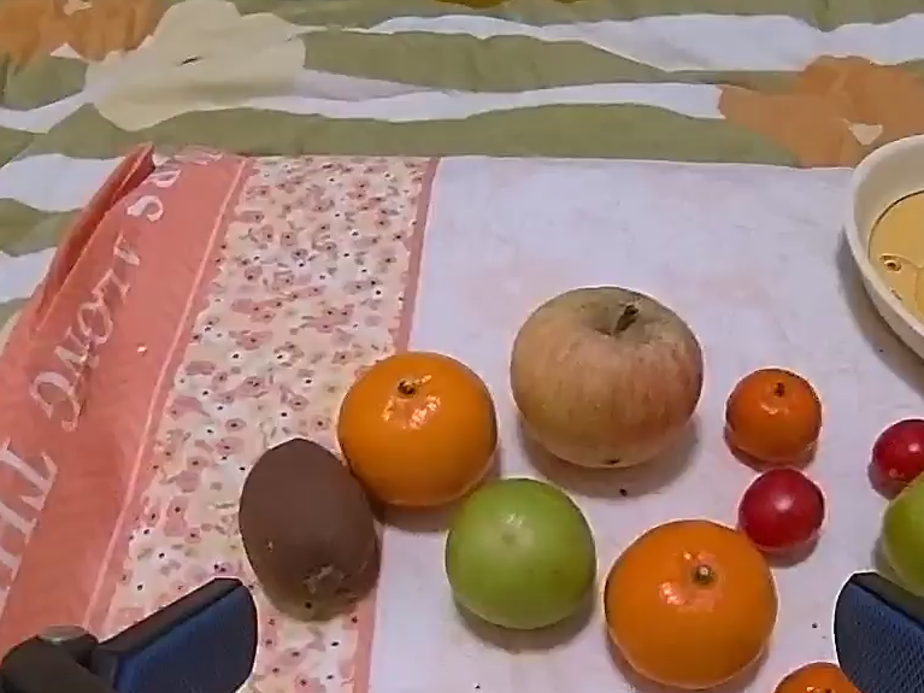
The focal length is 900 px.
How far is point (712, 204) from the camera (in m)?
0.46
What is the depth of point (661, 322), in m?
0.34
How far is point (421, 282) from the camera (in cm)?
42.7
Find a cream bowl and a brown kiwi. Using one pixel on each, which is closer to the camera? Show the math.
Cream bowl: at (906, 166), depth: about 45.4 cm
Brown kiwi: at (310, 536), depth: about 30.2 cm
Compare the depths: 30.2 < 45.4
Closer: brown kiwi
